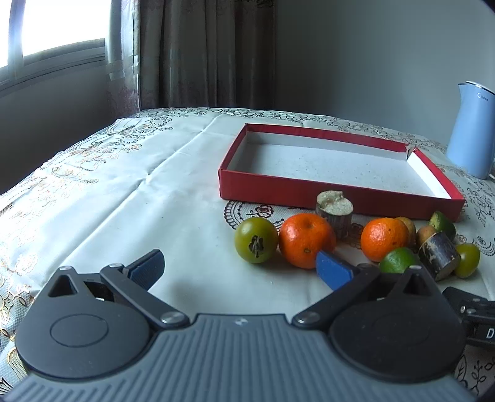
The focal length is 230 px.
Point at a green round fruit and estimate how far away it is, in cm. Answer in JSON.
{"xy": [256, 236], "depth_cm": 15.8}
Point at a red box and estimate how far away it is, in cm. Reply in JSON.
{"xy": [277, 165], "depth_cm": 31.3}
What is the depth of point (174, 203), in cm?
23.4
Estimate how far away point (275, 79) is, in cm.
121.1
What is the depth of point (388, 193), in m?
0.197
